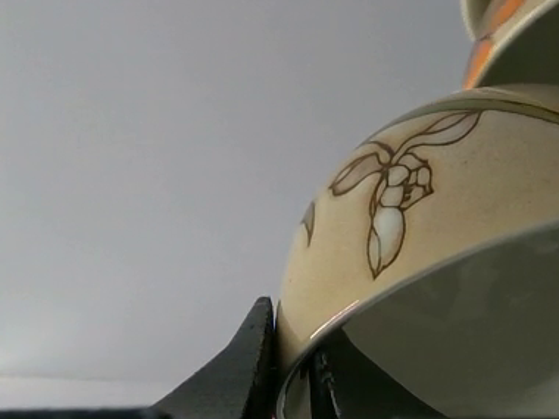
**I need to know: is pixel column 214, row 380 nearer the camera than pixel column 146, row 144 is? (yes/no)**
Yes

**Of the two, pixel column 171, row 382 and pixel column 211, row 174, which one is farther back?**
Pixel column 171, row 382

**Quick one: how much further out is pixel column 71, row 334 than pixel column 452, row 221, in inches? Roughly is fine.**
Roughly 33 inches

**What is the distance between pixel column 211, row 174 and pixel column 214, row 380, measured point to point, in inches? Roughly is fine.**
Roughly 20 inches

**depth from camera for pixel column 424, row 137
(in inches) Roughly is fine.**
Roughly 4 inches

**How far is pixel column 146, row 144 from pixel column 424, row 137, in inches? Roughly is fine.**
Roughly 19 inches

